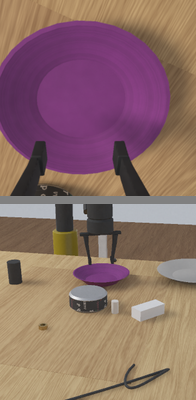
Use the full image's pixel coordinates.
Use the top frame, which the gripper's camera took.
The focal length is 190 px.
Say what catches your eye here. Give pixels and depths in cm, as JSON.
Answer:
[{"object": "plate", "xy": [81, 95], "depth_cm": 17.3}]

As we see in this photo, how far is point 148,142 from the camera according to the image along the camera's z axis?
0.595ft

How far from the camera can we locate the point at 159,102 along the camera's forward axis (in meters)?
0.165

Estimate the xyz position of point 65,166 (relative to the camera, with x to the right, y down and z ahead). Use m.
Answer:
(-0.033, 0.069, 0.191)

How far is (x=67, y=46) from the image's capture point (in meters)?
0.144

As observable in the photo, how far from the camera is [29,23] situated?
0.473 ft

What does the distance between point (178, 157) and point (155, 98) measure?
0.328 feet

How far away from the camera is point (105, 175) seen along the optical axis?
0.756 ft

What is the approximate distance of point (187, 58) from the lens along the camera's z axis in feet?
0.561

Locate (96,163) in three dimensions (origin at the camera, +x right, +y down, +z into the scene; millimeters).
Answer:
(-2, 66, 194)

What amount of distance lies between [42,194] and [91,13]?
195 millimetres

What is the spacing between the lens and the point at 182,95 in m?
0.188

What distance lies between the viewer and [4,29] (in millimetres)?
144

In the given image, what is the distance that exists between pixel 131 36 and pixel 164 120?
0.079m

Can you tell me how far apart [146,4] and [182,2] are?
27mm
